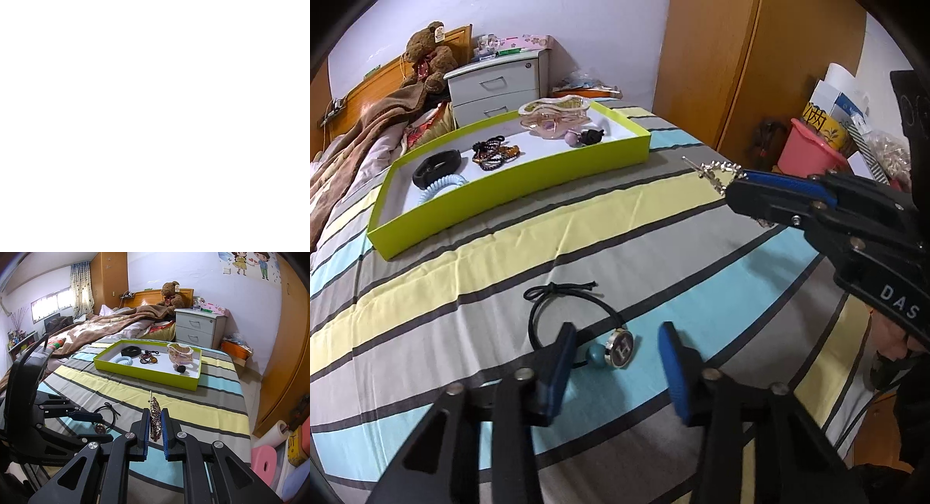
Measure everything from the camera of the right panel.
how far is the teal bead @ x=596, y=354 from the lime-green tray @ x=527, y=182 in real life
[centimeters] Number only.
14.2
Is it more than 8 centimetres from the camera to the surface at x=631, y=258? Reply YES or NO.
YES
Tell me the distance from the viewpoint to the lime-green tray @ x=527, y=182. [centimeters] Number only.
17.5
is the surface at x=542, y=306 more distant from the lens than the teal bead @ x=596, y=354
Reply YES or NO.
YES
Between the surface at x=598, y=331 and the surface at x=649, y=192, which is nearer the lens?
surface at x=598, y=331
